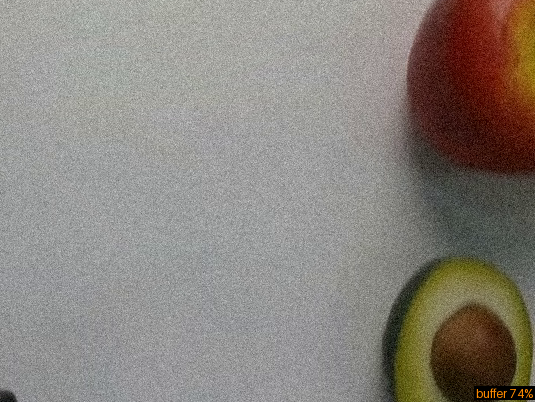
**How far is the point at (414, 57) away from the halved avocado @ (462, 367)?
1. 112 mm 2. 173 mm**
1

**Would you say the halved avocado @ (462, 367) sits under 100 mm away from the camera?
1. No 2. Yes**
1

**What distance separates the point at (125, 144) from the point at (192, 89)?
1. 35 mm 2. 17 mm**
1

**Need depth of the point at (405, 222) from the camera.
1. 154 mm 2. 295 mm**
2

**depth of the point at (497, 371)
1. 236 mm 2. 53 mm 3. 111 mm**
1

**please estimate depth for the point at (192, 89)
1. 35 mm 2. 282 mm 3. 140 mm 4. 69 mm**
2

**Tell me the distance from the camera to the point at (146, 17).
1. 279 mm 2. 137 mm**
1

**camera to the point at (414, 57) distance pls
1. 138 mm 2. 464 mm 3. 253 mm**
3

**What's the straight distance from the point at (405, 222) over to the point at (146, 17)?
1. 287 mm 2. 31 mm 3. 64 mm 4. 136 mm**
4

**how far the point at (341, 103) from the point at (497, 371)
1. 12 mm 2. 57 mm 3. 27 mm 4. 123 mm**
4

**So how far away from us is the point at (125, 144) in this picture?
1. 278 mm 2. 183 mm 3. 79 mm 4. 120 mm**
1

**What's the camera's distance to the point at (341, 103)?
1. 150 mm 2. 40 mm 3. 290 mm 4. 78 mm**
3

